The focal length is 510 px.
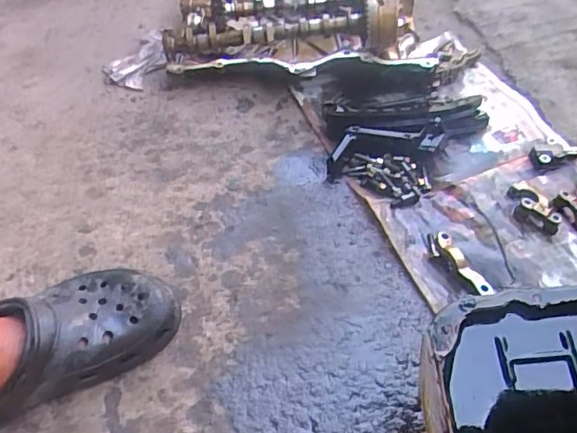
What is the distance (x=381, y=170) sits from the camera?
0.678 m

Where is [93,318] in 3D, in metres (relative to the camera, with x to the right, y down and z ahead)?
(-0.182, 0.096, 0.478)

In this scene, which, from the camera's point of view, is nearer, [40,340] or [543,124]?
[40,340]

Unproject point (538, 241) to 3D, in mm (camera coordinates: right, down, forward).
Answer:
(301, 30, 616)

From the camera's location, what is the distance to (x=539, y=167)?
0.681 meters

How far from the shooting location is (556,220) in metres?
0.613

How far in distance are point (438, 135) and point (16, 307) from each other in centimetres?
52.8

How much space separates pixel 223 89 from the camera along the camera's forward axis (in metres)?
0.763

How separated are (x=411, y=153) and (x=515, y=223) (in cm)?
15.6

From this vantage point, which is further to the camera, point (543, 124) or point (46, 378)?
point (543, 124)

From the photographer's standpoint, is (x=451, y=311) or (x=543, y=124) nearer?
(x=451, y=311)

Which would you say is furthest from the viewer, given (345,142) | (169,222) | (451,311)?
(345,142)

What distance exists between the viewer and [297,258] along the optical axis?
1.971ft

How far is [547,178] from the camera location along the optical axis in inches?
26.51

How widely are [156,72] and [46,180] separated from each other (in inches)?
9.41

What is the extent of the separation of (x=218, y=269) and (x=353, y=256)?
16.0 cm

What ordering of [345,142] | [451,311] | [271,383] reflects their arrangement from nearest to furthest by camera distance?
[451,311]
[271,383]
[345,142]

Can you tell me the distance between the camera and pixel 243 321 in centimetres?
54.5

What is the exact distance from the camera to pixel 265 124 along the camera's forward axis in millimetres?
739

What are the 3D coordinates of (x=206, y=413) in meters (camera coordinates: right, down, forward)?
(-0.077, 0.187, 0.484)

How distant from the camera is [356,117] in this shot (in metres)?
0.698

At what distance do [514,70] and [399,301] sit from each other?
447mm

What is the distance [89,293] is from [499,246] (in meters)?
0.463
